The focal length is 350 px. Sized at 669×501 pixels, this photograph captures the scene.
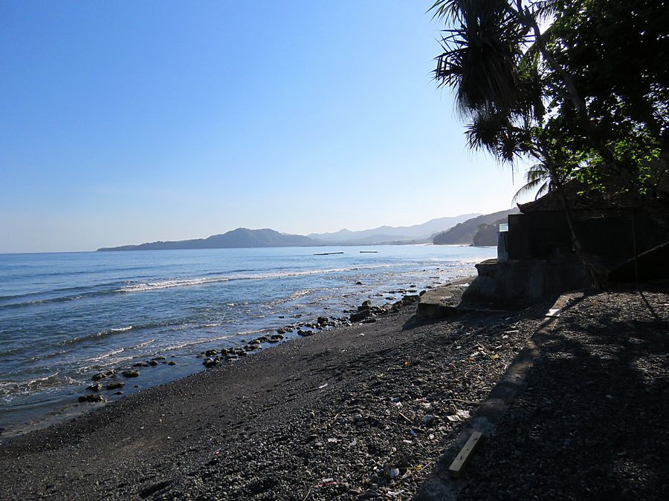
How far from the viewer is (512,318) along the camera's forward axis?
24.3ft

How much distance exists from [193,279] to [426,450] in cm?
3824

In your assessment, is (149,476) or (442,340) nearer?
(149,476)

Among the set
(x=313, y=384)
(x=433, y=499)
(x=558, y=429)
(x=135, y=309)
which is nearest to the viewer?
(x=433, y=499)

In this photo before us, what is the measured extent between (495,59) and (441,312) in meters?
6.70

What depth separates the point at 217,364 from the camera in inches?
416

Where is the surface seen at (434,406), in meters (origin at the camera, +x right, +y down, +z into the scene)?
(0.99, 1.55, 3.51)

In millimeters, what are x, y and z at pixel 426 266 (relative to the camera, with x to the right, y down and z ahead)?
(13188, 2243, 50812)

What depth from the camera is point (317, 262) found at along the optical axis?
69.8 metres

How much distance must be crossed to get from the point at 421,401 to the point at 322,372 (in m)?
4.16

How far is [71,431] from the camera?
6.94m

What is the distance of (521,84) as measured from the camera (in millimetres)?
7746

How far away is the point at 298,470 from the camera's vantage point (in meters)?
3.05

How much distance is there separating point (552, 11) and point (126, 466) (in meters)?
10.6

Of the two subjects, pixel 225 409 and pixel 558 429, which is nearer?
pixel 558 429

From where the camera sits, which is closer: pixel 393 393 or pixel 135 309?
pixel 393 393

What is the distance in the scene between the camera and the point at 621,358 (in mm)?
3895

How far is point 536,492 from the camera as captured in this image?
2.06 meters

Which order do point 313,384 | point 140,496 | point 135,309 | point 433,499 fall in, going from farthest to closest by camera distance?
point 135,309
point 313,384
point 140,496
point 433,499

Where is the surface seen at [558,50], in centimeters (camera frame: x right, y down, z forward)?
(379, -339, 599)

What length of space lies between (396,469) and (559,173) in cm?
912

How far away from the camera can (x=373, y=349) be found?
840 cm

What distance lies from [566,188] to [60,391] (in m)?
15.2
